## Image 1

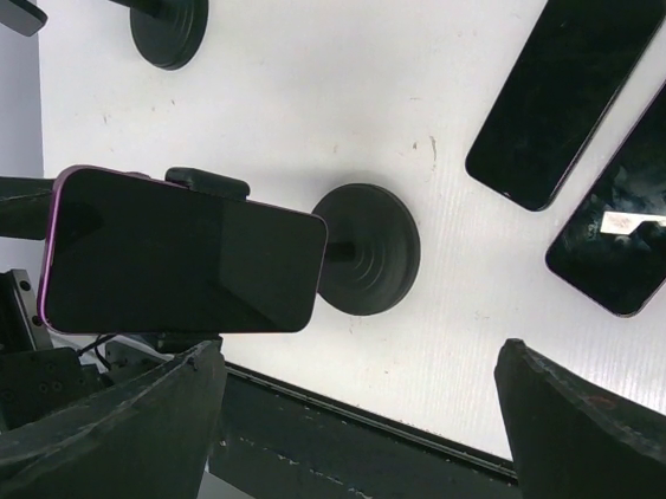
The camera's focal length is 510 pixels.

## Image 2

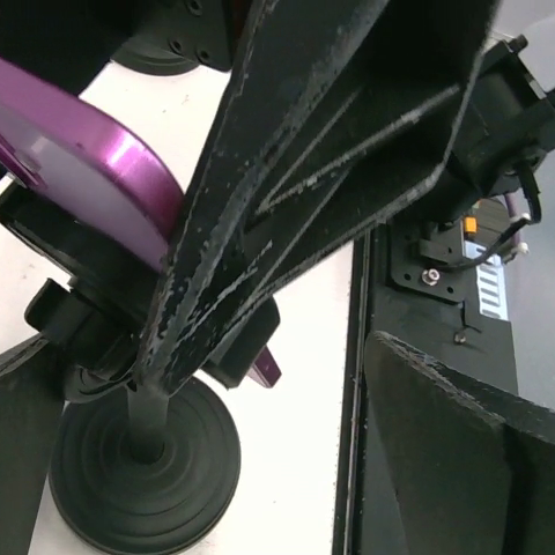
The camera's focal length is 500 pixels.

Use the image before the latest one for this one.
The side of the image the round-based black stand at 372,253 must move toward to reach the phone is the left.
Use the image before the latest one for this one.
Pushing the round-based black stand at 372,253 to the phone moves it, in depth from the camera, closer
